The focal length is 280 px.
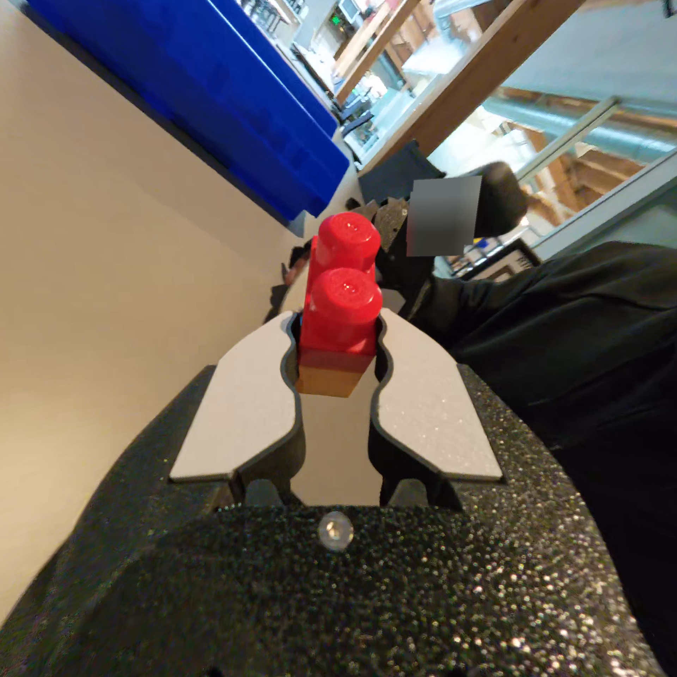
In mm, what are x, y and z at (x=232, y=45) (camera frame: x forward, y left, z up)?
(240, 90, 248)

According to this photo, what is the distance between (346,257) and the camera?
0.375ft

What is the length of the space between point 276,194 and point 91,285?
0.25 metres

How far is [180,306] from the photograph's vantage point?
0.17m

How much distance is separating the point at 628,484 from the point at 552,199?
5.63 m

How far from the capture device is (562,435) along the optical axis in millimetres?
282

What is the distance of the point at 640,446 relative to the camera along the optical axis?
238mm

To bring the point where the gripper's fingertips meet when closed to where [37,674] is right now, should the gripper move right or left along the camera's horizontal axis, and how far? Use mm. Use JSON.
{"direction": "left", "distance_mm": 40}

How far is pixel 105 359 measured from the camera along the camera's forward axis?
0.424 ft

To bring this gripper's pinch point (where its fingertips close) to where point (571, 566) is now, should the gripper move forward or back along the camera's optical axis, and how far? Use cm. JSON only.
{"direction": "back", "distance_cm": 9.4}

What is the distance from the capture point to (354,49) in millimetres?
4995

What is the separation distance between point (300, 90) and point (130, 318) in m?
0.45

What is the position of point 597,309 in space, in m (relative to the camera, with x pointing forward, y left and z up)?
(0.326, -0.298, 0.033)

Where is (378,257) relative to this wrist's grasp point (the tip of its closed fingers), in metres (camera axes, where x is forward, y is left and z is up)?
(0.095, -0.033, 0.058)

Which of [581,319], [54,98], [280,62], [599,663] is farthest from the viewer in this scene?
[280,62]

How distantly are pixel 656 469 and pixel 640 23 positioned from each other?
4.20 metres

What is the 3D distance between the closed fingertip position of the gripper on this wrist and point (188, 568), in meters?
0.11

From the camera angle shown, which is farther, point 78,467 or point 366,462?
point 366,462

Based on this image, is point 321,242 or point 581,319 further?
point 581,319

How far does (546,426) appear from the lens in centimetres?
29.5

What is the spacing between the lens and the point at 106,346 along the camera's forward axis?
0.13 metres

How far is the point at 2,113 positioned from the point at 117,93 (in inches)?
4.90

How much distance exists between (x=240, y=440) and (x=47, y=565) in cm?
8.1

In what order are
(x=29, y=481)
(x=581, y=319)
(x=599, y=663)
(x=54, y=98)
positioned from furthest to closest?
1. (x=581, y=319)
2. (x=54, y=98)
3. (x=29, y=481)
4. (x=599, y=663)

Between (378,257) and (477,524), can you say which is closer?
(477,524)

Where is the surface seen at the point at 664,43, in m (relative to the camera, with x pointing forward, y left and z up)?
(2.132, -2.447, 2.212)

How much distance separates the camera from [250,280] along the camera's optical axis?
23.9 cm
